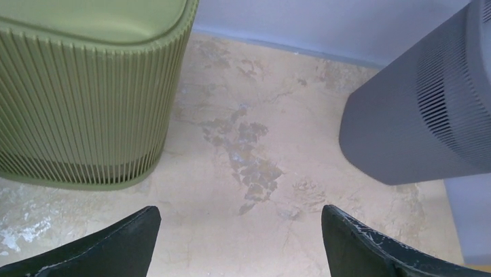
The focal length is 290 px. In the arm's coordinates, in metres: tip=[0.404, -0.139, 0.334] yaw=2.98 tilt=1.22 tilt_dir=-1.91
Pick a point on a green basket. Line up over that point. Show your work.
Green basket: at (70, 75)
Where the gripper would land: (154, 245)
Error right in the picture ~ -0.094 m
Error up in the picture ~ 0.082 m
Picture right, in the arm's axes = (cos(yaw), sin(yaw)) = (cos(2.98), sin(2.98)) = (-0.987, 0.161)
Picture up, in the arm's axes = (-sin(yaw), cos(yaw)) = (-0.161, -0.987)
Move = error right * picture right + error up * picture up = -0.094 * (-0.987, 0.161) + 0.082 * (-0.161, -0.987) = (0.080, -0.096) m
Target = tip + move = (0.404, -0.139) + (0.080, -0.096) = (0.484, -0.235) m
Distance to move = sqrt(0.080**2 + (-0.096)**2) = 0.125 m
Already lined up (within 0.02 m)? 0.125 >= 0.02, so no
